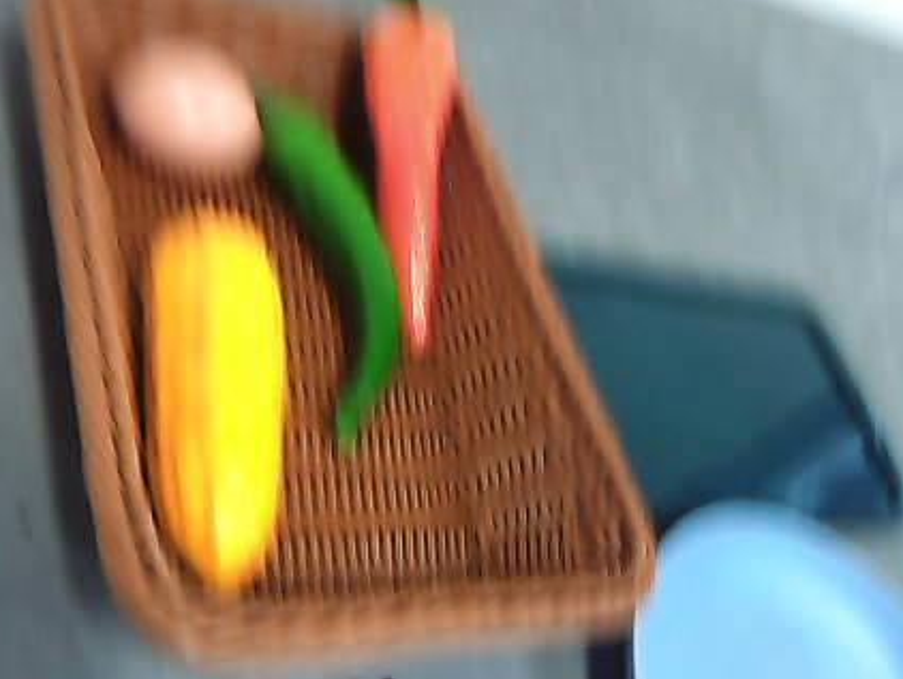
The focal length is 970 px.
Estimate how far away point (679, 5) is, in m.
0.757
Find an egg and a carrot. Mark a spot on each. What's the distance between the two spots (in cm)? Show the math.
Egg: at (189, 106), depth ≈ 38.0 cm
Carrot: at (411, 140), depth ≈ 41.1 cm
Offset across the image ≈ 8.8 cm
Depth offset = 41.1 - 38.0 = 3.1 cm
Distance = √(offset across the image² + depth offset²) = √(8.8² + 3.1²) = 9.3 cm
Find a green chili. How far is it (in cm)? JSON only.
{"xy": [339, 260], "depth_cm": 39.7}
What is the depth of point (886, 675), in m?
0.468
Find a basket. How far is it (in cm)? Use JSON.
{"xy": [508, 570], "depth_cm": 36.3}
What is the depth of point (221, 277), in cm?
32.9
